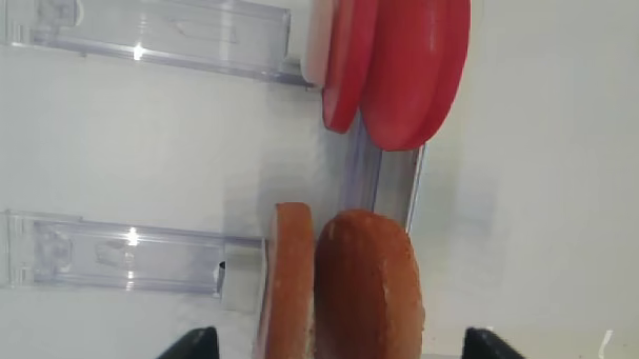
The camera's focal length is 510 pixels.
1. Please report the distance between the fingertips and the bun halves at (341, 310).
about 4.5 in
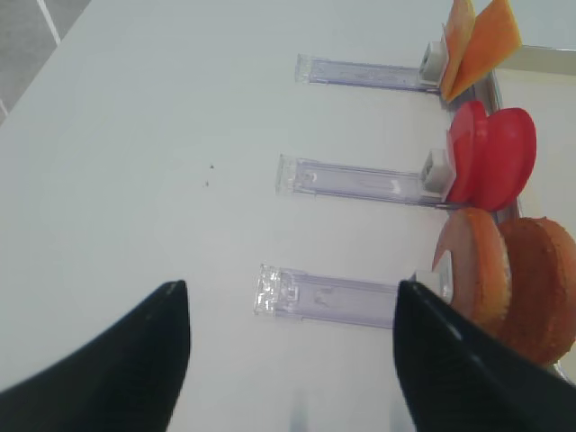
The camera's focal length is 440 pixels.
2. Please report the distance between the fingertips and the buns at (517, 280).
about 8.2 in
